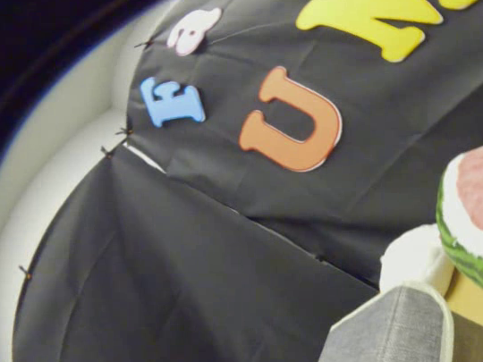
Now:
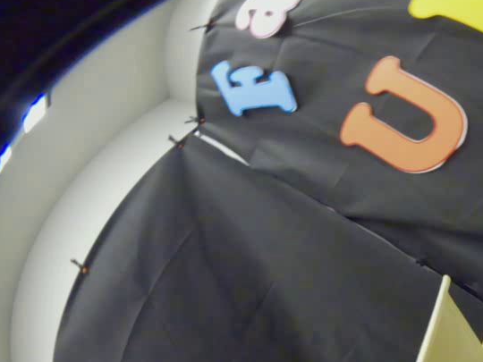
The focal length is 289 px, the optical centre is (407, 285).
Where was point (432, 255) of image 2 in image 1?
[329, 250]
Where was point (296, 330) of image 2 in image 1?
[207, 326]
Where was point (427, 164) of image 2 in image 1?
[311, 162]
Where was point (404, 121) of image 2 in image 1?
[290, 124]
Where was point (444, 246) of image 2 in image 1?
[337, 240]
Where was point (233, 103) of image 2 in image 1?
[155, 115]
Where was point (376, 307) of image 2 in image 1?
[277, 302]
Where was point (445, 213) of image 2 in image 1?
[332, 208]
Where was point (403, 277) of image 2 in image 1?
[303, 272]
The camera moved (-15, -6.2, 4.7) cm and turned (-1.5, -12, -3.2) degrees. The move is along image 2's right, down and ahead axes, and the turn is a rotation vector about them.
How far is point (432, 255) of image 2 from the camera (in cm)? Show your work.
In image 1: (329, 250)
Lens distortion: too large to triangulate
Depth ≈ 100.7 cm
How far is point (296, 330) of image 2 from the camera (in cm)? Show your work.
In image 1: (207, 326)
Lens distortion: too large to triangulate
Depth ≈ 89.7 cm
